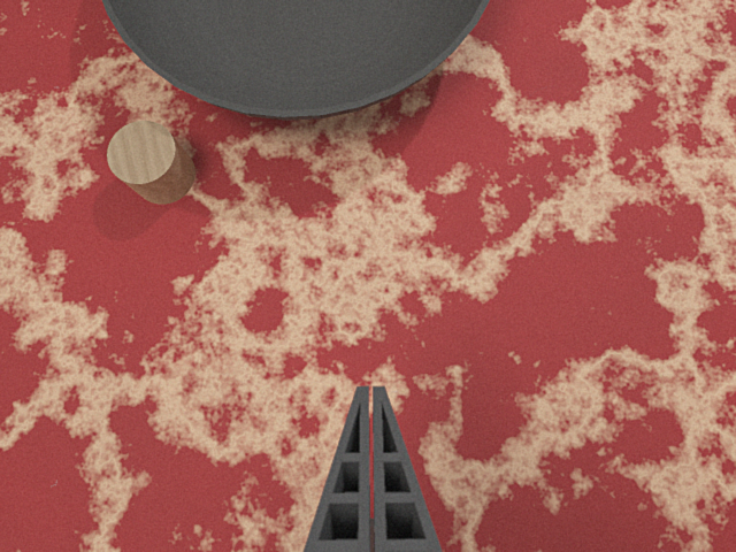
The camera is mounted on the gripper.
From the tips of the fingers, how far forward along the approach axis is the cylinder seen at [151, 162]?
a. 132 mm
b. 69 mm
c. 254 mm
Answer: a
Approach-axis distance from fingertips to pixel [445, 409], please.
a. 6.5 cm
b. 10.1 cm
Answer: a
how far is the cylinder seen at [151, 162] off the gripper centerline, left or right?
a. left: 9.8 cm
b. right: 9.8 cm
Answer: a
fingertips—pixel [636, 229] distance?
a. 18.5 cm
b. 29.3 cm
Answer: a
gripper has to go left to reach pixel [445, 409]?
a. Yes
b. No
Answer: b
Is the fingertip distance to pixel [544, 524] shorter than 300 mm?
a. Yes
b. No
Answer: a
